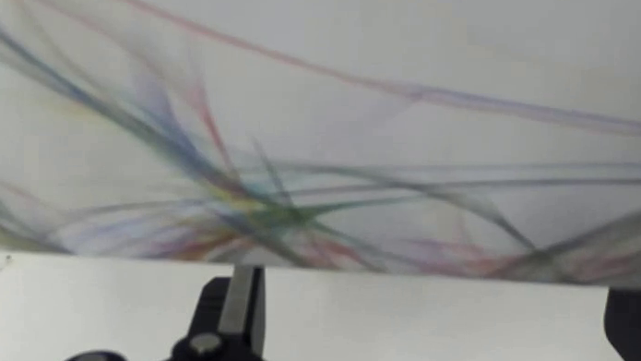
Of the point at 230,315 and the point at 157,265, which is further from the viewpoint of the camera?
the point at 157,265

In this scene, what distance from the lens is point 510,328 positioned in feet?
0.665

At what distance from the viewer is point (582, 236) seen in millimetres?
96

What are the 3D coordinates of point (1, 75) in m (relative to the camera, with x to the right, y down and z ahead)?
(-0.041, -0.014, 0.081)

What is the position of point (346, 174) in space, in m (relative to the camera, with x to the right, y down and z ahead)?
(0.004, -0.001, 0.090)

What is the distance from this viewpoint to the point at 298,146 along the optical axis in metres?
0.088

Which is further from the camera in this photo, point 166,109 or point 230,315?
point 230,315

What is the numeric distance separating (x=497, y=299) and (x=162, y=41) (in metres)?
0.150

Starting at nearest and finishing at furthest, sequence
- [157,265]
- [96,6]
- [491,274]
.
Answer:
[96,6] → [491,274] → [157,265]

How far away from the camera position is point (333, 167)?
0.089 m

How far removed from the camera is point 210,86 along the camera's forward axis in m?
0.083

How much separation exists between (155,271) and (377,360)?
3.05 inches

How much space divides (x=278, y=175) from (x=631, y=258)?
56mm

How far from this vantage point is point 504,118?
8.7cm

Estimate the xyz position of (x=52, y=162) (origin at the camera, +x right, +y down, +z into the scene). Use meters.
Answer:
(-0.037, -0.002, 0.087)

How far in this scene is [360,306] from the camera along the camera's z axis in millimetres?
197

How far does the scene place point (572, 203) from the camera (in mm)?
93

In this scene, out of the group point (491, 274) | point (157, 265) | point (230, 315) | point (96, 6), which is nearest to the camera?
point (96, 6)

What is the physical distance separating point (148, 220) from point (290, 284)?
0.345 ft

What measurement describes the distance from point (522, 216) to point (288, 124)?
3.8cm

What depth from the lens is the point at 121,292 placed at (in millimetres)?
191

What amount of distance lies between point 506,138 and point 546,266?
0.024 m
